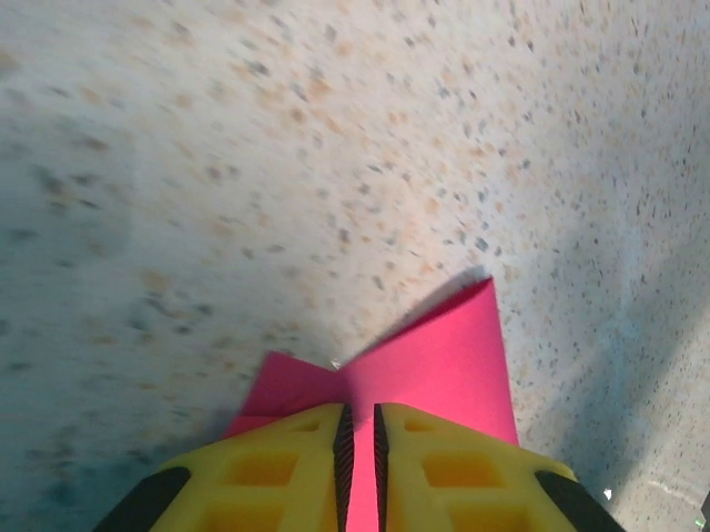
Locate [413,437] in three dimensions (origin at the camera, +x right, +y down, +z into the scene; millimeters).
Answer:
(10, 29, 73)

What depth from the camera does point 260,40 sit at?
7.3 cm

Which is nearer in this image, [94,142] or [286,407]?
[94,142]

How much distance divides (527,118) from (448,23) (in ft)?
0.123

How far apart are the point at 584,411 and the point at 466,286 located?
0.095 metres

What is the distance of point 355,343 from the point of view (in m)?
0.094

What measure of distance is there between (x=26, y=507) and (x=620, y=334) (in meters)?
0.195

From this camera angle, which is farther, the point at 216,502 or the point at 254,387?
the point at 254,387

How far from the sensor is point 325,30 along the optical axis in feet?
0.261

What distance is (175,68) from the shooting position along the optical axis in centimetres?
6.6

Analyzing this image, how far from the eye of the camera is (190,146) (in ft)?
0.225

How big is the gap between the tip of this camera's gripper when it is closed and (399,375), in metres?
0.016

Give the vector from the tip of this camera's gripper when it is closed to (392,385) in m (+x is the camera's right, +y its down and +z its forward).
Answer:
(0.008, -0.006, 0.009)

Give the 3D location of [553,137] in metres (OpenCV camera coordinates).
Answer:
(0.059, -0.038, 0.128)

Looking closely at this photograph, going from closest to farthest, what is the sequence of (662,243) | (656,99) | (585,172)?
1. (585,172)
2. (656,99)
3. (662,243)

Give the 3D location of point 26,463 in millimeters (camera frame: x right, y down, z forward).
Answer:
(-47, 28, 61)

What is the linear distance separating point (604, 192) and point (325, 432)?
0.133 meters

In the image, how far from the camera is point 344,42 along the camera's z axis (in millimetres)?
82

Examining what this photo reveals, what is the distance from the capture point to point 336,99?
83 mm

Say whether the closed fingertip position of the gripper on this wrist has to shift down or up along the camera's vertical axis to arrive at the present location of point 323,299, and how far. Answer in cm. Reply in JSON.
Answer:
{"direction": "up", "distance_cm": 2.7}

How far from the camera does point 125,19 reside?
0.061 meters

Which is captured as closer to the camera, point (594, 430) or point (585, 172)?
point (585, 172)

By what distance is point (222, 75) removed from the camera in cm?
7.0

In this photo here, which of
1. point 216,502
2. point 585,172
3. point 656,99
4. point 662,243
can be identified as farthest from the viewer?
point 662,243

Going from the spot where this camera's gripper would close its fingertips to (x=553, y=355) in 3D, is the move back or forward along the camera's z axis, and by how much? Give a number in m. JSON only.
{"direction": "forward", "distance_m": 0.053}

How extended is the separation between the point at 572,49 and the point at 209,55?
0.112 meters

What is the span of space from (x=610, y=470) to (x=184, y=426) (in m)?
0.196
